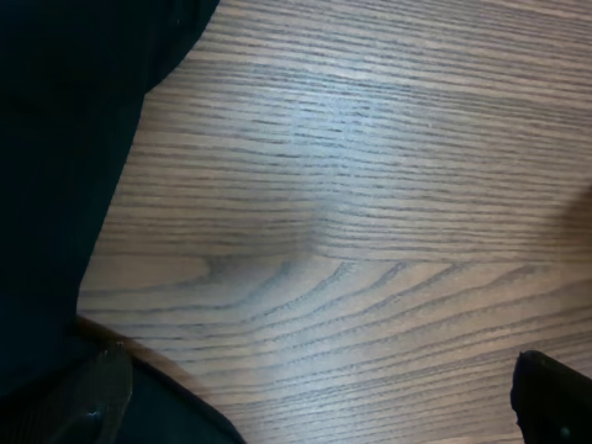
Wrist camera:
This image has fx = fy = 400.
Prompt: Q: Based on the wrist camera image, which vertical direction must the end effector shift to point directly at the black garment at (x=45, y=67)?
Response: Up.

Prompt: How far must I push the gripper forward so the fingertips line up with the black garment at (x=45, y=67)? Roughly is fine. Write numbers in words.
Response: Eighty-eight millimetres.

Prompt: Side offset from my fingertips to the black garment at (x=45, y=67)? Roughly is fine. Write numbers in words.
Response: Left by one hundred four millimetres.

